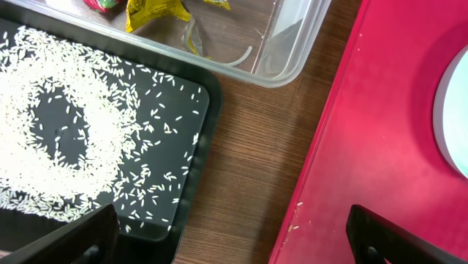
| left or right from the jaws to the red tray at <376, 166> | right |
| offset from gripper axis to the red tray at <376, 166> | right by 157 mm; down by 75 mm |
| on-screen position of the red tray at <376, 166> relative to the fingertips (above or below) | above |
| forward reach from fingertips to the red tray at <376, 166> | 148 mm |
